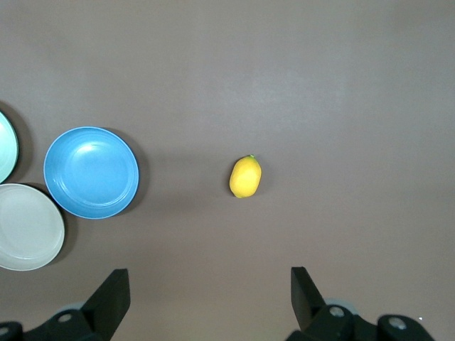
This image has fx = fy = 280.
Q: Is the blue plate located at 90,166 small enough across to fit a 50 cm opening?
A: yes
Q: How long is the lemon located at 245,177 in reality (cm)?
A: Approximately 9.2 cm.
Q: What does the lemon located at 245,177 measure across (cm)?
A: Probably around 5.8 cm.
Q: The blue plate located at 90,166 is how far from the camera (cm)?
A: 59.1 cm, roughly.
